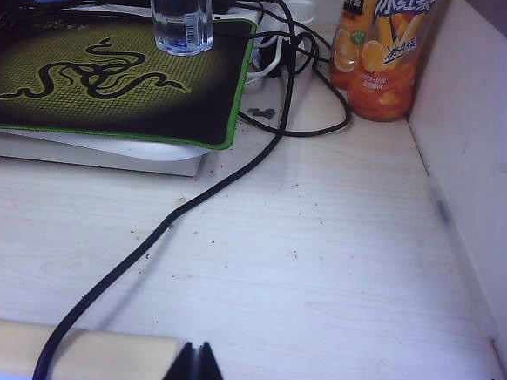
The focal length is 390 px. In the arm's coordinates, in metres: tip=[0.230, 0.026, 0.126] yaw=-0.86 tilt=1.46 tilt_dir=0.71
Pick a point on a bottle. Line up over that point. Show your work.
Bottle: at (381, 84)
Spot straight below the gripper: below the image
Error right in the image ≈ 0.151 m
Error up in the image ≈ 0.328 m
Image right, in the arm's axes = (cos(yaw), sin(yaw)) = (cos(-0.86), sin(-0.86)) = (0.652, -0.758)
Image up, in the arm's axes = (-sin(yaw), cos(yaw)) = (0.758, 0.652)
Move = error right × image right + error up × image up = 0.151 × (0.652, -0.758) + 0.328 × (0.758, 0.652) = (0.347, 0.099) m
Goal = tip + move = (0.230, 0.026) + (0.347, 0.099) = (0.577, 0.125) m
Distance to move = √(0.347² + 0.099²) = 0.361 m
Lined up already (within 0.02 m)? 0.361 ≥ 0.02, so no
